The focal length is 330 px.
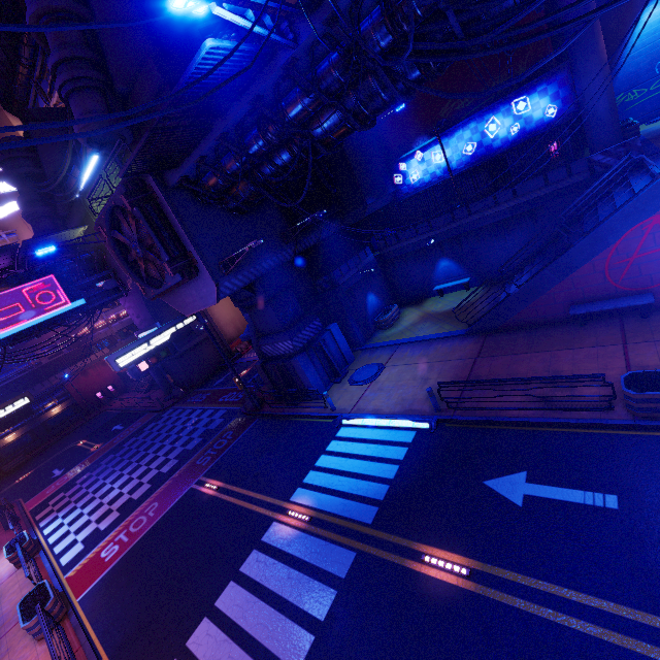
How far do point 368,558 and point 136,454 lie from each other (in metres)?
21.5

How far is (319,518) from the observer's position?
1102cm

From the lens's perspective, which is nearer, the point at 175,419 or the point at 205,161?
the point at 205,161

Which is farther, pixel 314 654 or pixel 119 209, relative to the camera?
pixel 119 209

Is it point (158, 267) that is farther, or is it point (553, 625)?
point (158, 267)

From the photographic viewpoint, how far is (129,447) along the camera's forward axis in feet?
85.7

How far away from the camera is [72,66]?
53.1ft

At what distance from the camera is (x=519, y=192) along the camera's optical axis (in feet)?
59.7

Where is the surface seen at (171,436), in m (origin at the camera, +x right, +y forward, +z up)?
(-11.47, 23.91, -7.73)

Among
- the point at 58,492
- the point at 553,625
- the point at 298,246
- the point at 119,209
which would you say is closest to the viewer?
the point at 553,625

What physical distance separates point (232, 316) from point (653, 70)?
39.9 m

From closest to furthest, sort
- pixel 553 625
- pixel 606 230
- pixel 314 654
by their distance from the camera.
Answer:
pixel 553 625 → pixel 314 654 → pixel 606 230

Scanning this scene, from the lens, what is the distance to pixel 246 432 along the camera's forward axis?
19016mm

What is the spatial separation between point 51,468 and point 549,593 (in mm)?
39548

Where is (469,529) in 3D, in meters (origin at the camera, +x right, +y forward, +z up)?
(3.58, 8.45, -5.11)

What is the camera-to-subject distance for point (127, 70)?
17.4m

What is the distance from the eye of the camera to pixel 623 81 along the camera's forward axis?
22703mm

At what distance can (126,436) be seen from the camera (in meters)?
28.9

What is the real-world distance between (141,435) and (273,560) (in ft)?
71.6

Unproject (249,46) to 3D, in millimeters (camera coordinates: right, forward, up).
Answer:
(-1886, 7688, 6594)

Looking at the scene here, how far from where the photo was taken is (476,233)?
20344 mm

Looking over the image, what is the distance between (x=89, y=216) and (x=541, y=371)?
34055 mm

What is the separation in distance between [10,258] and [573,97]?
3808 cm
